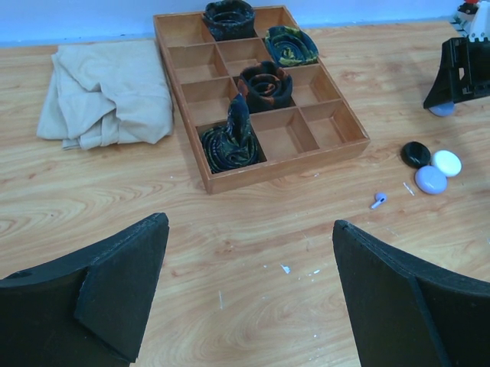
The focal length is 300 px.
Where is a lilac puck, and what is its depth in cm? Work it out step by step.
Location: (431, 180)
Opposite edges: (415, 180), (446, 180)
Size in pixels = 446 - 415 = 31 px
True size ≈ 5.0 cm
Depth = focal length × true size / size in pixels = 300 × 5.0 / 31 = 48.4 cm
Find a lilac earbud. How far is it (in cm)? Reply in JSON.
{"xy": [380, 198], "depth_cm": 45.8}
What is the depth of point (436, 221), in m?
0.46
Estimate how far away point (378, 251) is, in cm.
9.8
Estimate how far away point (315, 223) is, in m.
0.43
